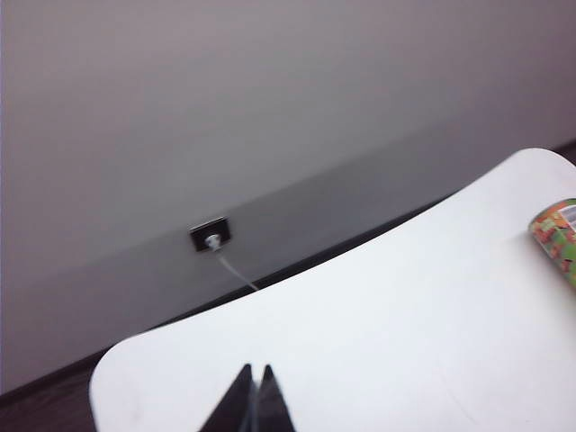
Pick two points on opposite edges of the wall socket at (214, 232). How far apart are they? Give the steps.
True size ≈ 8.5 cm
Edge pixels: (193, 241), (228, 227)
Apparent size = √((228 − 193)² + (241 − 227)²) = 38 px
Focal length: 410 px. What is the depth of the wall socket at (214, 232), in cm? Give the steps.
Distance = focal length × true size ÷ apparent size = 410 × 8.5 ÷ 38 = 91.7 cm
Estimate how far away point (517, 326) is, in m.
0.477
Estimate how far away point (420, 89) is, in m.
0.876
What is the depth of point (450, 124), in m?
1.031
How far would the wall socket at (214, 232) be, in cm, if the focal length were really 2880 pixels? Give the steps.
Distance = focal length × true size ÷ apparent size = 2880 × 8.5 ÷ 38 = 644.2 cm
